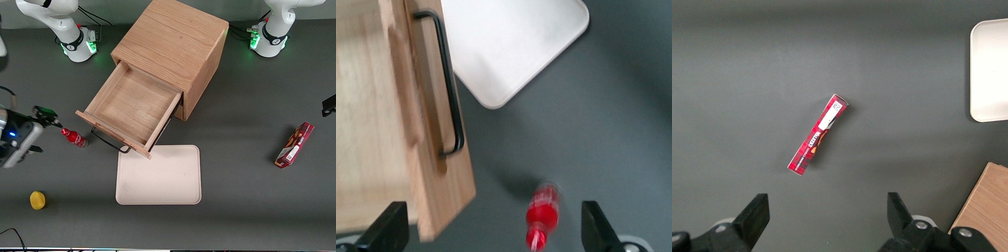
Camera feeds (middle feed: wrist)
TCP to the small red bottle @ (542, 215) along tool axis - 0.27 metres
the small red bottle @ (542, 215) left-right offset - 0.06 metres to the right
